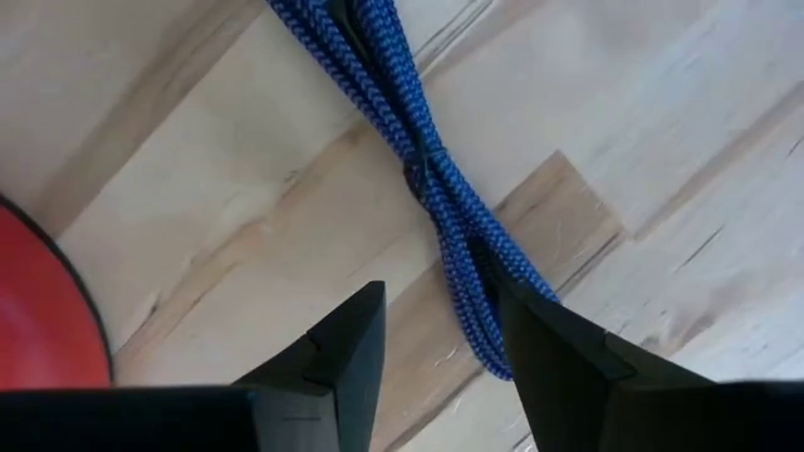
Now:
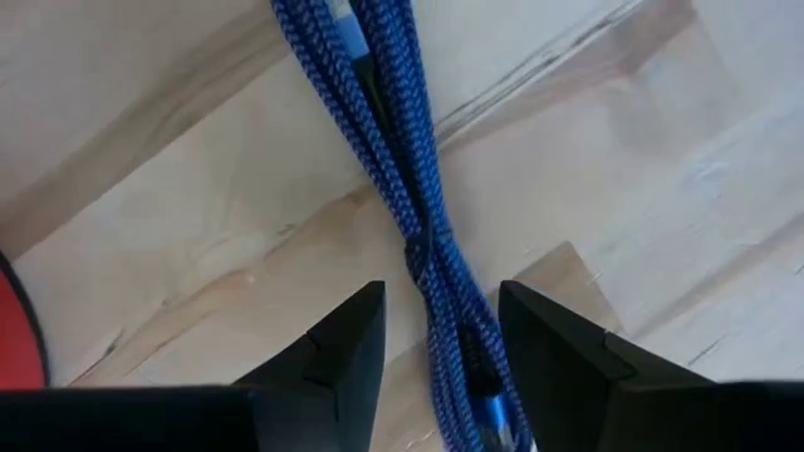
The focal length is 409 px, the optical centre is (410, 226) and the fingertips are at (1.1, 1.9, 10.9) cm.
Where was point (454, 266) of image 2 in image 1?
[452, 180]
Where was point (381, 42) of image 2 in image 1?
out of view
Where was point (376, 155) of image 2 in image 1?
[361, 86]
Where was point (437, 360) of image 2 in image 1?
[455, 280]
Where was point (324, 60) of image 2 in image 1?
[298, 5]
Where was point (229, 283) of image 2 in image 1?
[247, 234]
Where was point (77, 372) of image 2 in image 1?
[130, 331]
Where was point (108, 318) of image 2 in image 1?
[147, 281]
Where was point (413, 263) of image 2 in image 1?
[414, 182]
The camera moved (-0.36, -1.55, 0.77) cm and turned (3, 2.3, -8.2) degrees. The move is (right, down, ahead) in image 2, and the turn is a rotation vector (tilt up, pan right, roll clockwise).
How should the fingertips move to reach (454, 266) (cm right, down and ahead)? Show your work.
Same point in image 1: (452, 180)
Lens distortion: small
Corrected for the turn = (452, 180) rotated by (-3, -2.3, 8.2) degrees = (440, 207)
Disparity in y = 207 − 266 = -59 px
Pixels from centre = 207 − 226 = -19 px
Depth = (focal length × move down − pixels from centre × move ahead) / disparity = (409 × (-1.55) − (-19) × 0.77) / (-59) = (-633.95 − (-14.63)) / (-59) = -619.32 / (-59) = 10.5 cm
Right of the camera = (x − centre x) × depth / focal length = (454 − 410) × 10.5 / 409 = 1.1 cm
Down from the camera = (y − centre y) × depth / focal length = (266 − 226) × 10.5 / 409 = 1.0 cm
Offset = (right, down, depth) − fingertips = (1.1, 1.0, 10.5) − (1.1, 1.9, 10.9) = (0.0, -0.9, -0.4) cm
Would closing now pinch that exact spot? yes
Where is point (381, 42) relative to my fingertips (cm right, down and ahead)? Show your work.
Same point in image 1: out of view, so can't triangulate
Estimated depth ≈ 10.1 cm
Right of the camera = (x − centre x) × depth / focal length = (381 − 410) × 10.1 / 409 = -0.7 cm
Down from the camera = (y − centre y) × depth / focal length = (42 − 226) × 10.1 / 409 = -4.5 cm
Offset = (right, down, depth) − fingertips = (-0.7, -4.5, 10.1) − (1.1, 1.9, 10.9) = (-1.8, -6.4, -0.8) cm
Would closing now pinch that exact spot? no
